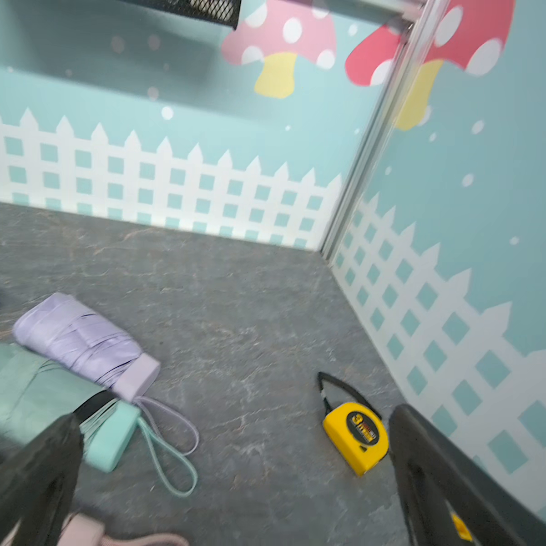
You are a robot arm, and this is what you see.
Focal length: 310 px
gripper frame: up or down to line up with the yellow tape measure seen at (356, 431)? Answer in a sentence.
Move down.

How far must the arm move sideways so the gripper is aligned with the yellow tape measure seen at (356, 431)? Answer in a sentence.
My estimate is 13.4 centimetres to the right.

